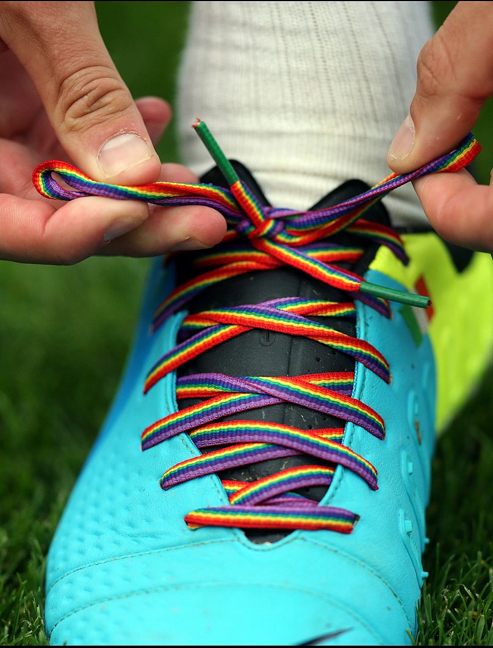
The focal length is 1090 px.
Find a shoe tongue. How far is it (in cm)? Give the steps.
Location: (278, 345)
Edge pixels: (255, 539), (330, 192)
Apparent size = sqrt((330 - 255)^2 + (539 - 192)^2) = 355 px
True size: about 10.0 cm
Distance from the camera = focal length * true size / apparent size = 1090 * 10.0 / 355 = 30.7 cm
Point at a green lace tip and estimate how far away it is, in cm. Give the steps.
Location: (396, 295)
Edge pixels: (360, 286), (430, 303)
Apparent size = sqrt((430 - 360)^2 + (303 - 286)^2) = 72 px
True size: about 2.0 cm
Distance from the camera = focal length * true size / apparent size = 1090 * 2.0 / 72 = 30.3 cm
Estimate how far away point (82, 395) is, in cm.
42.2
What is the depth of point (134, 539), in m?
0.282
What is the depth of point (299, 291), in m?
0.315
